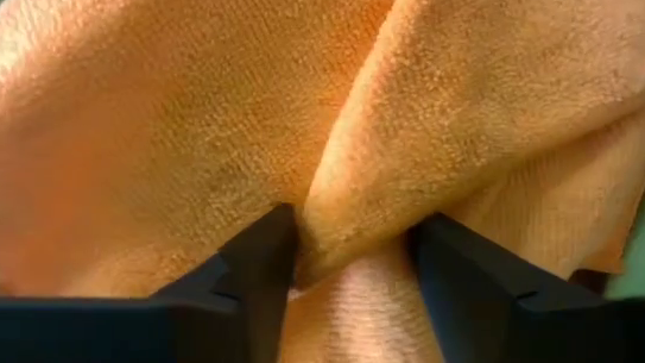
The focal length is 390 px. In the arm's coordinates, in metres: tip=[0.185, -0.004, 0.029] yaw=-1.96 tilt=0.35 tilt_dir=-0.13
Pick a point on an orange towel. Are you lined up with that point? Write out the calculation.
Orange towel: pixel (297, 118)
Going straight down, the gripper lands at: (358, 224)
Offset right in the picture: about -0.016 m
Offset up in the picture: about 0.029 m
Picture right, in the arm's axes = (cos(yaw), sin(yaw)) = (cos(-1.96), sin(-1.96)) = (-0.379, -0.925)
Picture up, in the arm's axes = (-sin(yaw), cos(yaw)) = (0.925, -0.379)
Move = offset right * picture right + offset up * picture up = -0.016 * (-0.379, -0.925) + 0.029 * (0.925, -0.379) = (0.033, 0.004) m
Goal = tip + move = (0.185, -0.004) + (0.033, 0.004) = (0.218, 0.000) m
Distance to move = sqrt(0.033^2 + 0.004^2) = 0.033 m
Lined up (within 0.02 m)? 0.033 >= 0.02, so no
